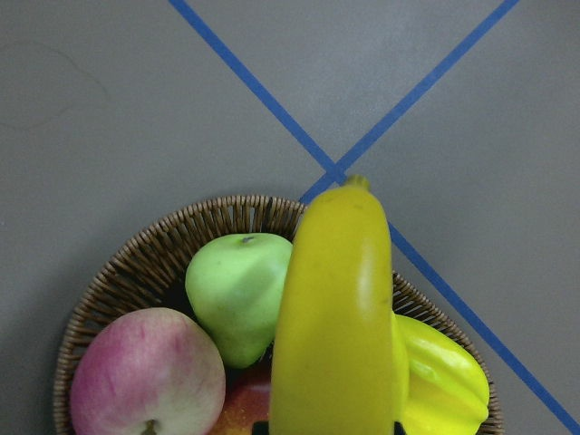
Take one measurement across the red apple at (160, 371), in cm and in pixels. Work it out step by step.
Real size ≈ 7.9 cm
Edges: (75, 371), (224, 371)
Apparent size = 224 - 75 = 149 px
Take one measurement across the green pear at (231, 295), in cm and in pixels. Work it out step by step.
Real size ≈ 7.6 cm
Edges: (220, 353), (244, 234)
Apparent size = √((244 - 220)² + (353 - 234)²) = 121 px
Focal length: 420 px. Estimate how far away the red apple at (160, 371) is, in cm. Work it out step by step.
Depth = focal length × real size / apparent size = 420 × 7.9 / 149 = 22.3 cm
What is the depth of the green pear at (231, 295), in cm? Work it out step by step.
Depth = focal length × real size / apparent size = 420 × 7.6 / 121 = 26.4 cm
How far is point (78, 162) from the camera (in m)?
0.302
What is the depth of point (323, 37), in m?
0.356
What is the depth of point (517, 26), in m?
0.402
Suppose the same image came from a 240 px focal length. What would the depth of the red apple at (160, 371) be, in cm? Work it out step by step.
Depth = focal length × real size / apparent size = 240 × 7.9 / 149 = 12.7 cm
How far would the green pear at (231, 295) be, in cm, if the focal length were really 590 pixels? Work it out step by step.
Depth = focal length × real size / apparent size = 590 × 7.6 / 121 = 37.1 cm
